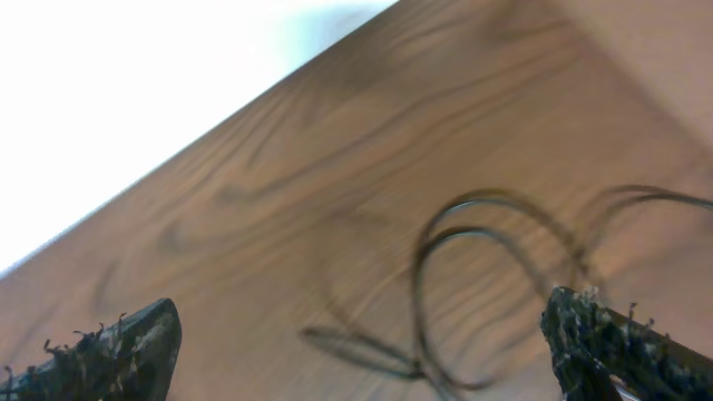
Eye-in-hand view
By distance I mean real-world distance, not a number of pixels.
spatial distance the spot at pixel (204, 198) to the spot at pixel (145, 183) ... 7.2cm
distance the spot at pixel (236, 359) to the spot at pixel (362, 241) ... 16.2cm
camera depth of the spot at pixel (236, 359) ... 33.7cm
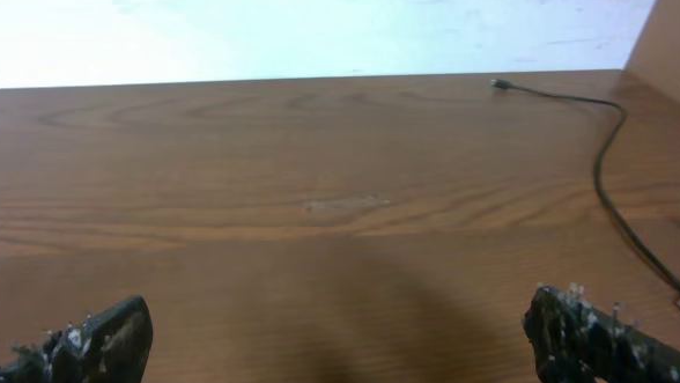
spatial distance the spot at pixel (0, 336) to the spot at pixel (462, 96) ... 55.7cm
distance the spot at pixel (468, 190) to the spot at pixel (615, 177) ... 16.6cm
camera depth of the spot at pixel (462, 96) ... 54.5cm
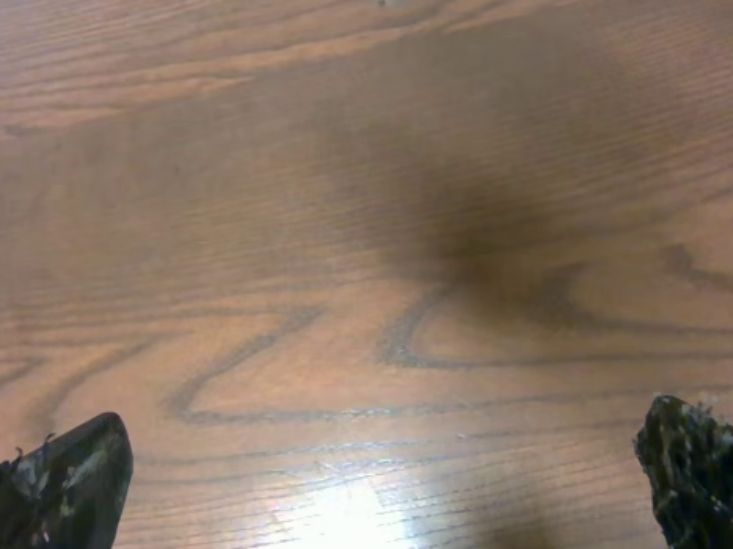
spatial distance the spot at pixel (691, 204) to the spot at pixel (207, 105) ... 32.7cm
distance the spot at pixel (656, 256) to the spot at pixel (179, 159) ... 31.9cm
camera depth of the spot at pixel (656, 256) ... 29.1cm
